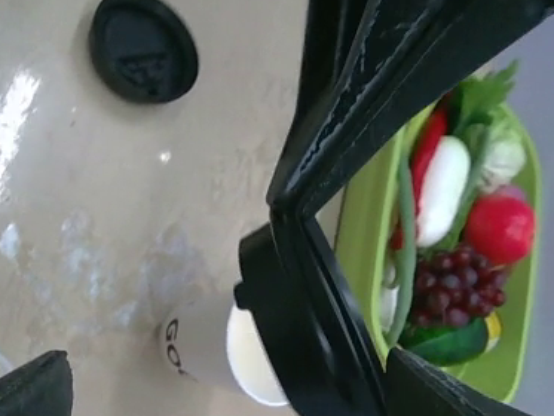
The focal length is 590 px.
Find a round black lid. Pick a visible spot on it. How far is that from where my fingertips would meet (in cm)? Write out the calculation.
Where the fingertips would meet: pixel (227, 363), depth ≈ 14.9 cm
Round black lid: pixel (143, 52), depth ≈ 46.4 cm
Ahead = object depth - fingertip depth = 46.4 - 14.9 = 31.5 cm
Right of the fingertips ≈ -7.0 cm
Down from the fingertips ≈ -20.9 cm
Distance = √(ahead² + right² + down²) = √(31.5² + (-7.0)² + (-20.9)²) = 38.4 cm
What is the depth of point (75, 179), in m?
0.437
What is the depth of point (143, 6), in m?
0.461
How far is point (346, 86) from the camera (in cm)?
14.3
